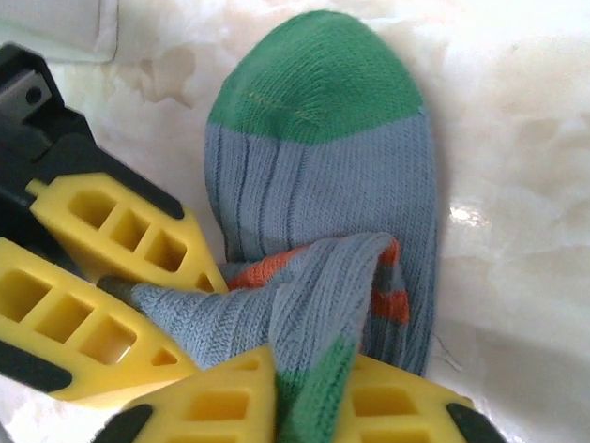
lens-to-point (492, 232) distance: 0.103 m
more distant of point (197, 21) / point (198, 257): point (197, 21)
depth at point (187, 262): 0.111 m
